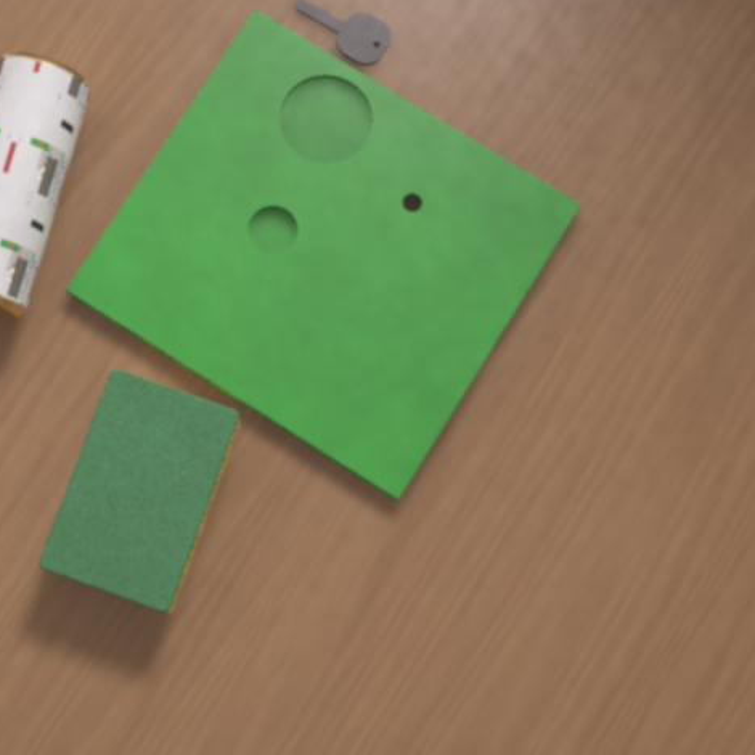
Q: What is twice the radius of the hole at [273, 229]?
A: 0.03 metres.
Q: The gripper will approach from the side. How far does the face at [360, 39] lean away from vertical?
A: 90°.
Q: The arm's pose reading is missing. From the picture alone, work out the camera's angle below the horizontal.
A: 80°.
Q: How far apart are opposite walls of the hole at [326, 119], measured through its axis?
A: 0.05 metres.
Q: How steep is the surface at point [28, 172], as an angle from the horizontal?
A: 29°.
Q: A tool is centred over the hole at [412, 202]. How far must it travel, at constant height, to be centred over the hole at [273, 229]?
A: 0.08 metres.
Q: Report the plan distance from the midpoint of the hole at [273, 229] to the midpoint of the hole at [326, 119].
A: 0.07 metres.
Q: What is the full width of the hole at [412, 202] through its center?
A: 0.01 metres.
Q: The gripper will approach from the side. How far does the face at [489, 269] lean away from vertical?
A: 90°.
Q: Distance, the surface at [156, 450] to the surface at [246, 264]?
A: 0.12 metres.
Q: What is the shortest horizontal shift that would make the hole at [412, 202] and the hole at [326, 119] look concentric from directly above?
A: 0.07 metres.
